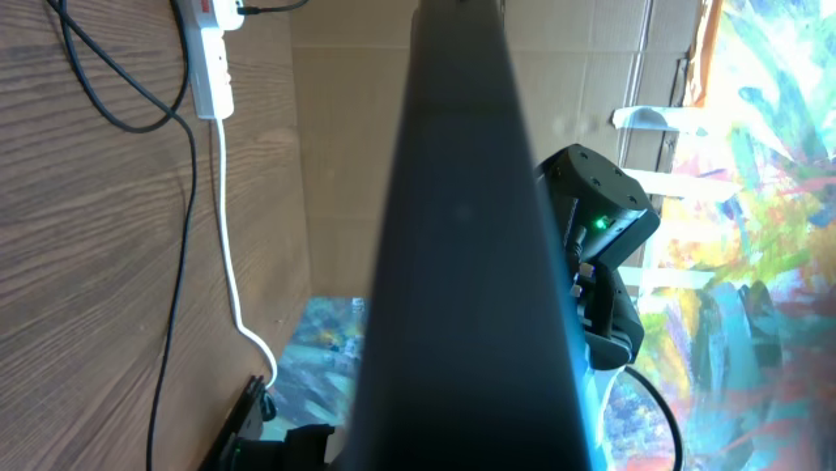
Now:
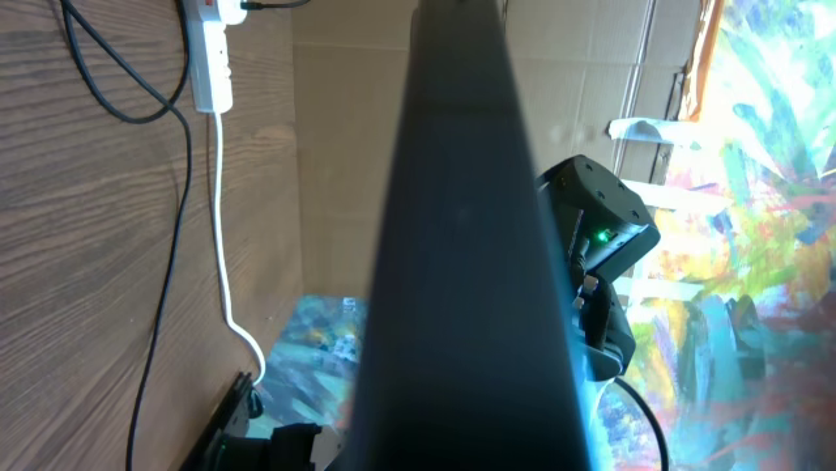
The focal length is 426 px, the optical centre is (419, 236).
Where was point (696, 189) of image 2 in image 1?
[704, 175]
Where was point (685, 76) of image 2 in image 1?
[688, 61]
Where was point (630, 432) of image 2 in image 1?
[645, 423]
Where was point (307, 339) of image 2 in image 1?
[318, 341]
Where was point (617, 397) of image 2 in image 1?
[630, 388]
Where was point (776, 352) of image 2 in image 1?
[792, 338]
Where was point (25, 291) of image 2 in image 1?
[36, 302]
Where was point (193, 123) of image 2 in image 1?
[196, 130]
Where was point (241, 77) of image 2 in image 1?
[241, 83]
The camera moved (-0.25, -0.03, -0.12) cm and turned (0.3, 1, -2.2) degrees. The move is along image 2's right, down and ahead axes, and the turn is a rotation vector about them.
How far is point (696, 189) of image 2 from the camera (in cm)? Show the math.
Same point in image 1: (704, 175)
Lens distortion: small
Corrected for the turn = (704, 175) rotated by (-0.3, -1, 2.2) degrees = (695, 189)
Disparity in x = 695 − 696 = -1 px, too small to triangulate
Estimated depth ≈ 102.7 cm
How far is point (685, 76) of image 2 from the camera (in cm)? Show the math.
Same point in image 1: (688, 61)
Lens distortion: small
Corrected for the turn = (688, 61) rotated by (-0.3, -1, 2.2) degrees = (684, 76)
Disparity in x = 684 − 685 = -1 px, too small to triangulate
Estimated depth ≈ 94.1 cm
